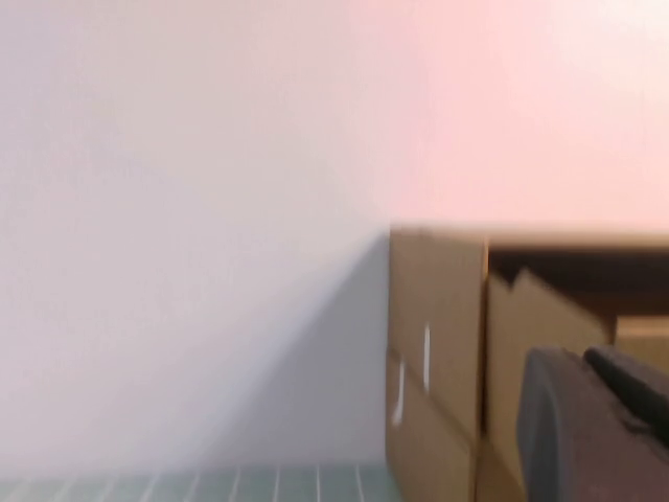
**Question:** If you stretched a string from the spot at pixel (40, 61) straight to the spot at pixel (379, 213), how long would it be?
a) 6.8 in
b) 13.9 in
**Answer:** b)

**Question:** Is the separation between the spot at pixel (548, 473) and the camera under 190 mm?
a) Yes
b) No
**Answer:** a)

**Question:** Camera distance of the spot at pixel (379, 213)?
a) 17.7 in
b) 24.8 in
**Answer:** b)

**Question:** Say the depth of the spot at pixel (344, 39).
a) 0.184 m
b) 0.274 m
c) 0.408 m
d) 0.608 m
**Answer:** d)

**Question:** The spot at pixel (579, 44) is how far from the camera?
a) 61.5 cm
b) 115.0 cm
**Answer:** a)

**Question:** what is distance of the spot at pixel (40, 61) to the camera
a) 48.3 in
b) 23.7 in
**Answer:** b)

